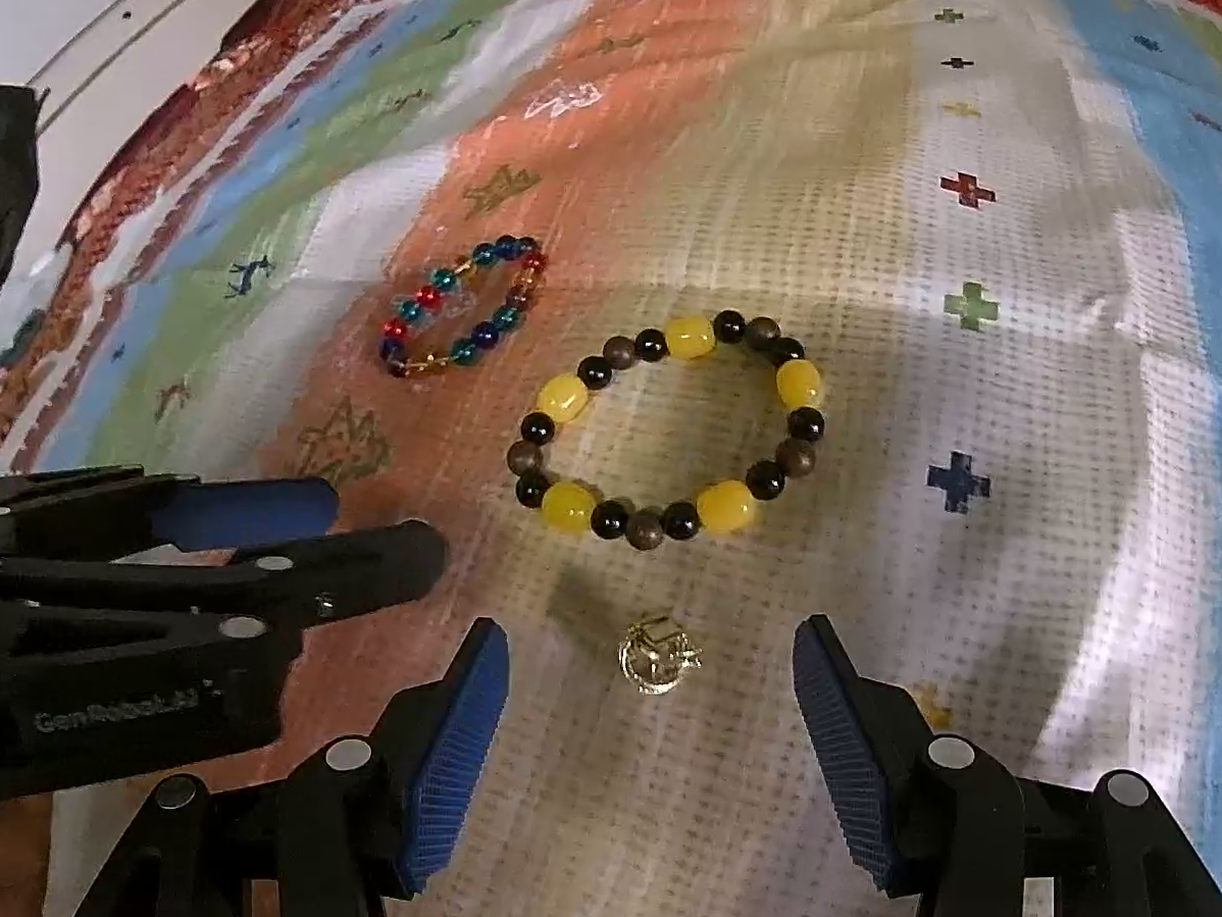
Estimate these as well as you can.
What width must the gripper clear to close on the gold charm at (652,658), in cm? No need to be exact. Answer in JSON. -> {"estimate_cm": 2}
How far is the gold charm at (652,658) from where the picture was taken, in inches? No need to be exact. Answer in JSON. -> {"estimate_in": 6}
